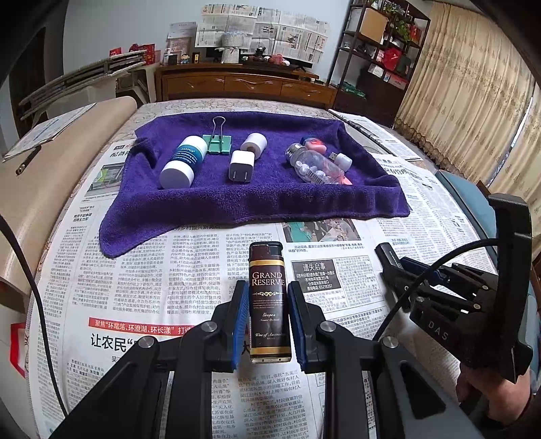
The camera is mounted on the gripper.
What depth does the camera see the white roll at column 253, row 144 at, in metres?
0.247
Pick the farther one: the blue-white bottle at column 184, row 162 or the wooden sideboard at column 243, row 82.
wooden sideboard
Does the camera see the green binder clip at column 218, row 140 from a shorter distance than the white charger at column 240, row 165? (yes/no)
No.
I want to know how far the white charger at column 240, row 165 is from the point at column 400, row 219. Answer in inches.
9.1
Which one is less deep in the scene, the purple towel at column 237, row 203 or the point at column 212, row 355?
point at column 212, row 355
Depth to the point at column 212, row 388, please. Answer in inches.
4.3
